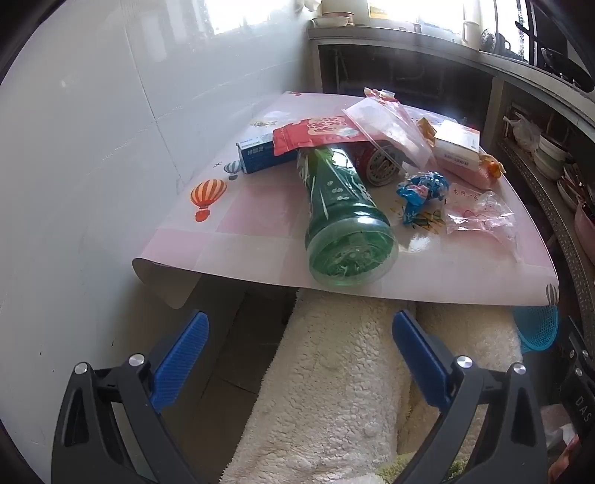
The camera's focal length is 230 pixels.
Depth comparison of pixel (335, 255) and pixel (164, 286): the farther is pixel (164, 286).
Pixel (383, 437) appears at a camera distance of thirteen centimetres.
Of the two, pixel (369, 414) and pixel (201, 119), the one nearest the camera is pixel (369, 414).
The vector from pixel (335, 255) to pixel (383, 437) has a length of sixteen centimetres.
Relative to the camera, pixel (265, 158) sits at a depth of thirty-two centimetres.
